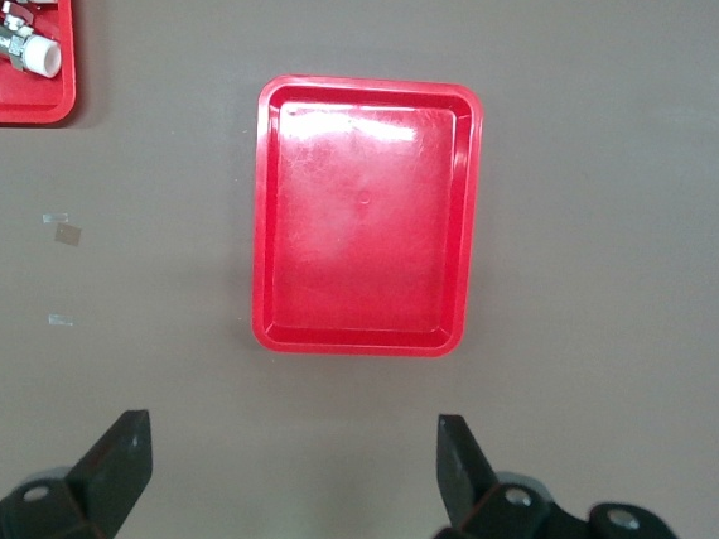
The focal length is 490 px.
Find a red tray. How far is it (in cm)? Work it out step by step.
Pixel: (366, 176)
Endpoints: (358, 354), (372, 81)
Apparent size = √((372 − 358)² + (354 − 81)²) = 273 px
Actual size ≈ 32.8 cm
Depth = focal length × actual size ÷ apparent size = 490 × 32.8 ÷ 273 = 58.9 cm
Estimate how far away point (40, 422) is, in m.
0.644
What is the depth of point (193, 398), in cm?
64.5
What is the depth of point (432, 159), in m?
0.605
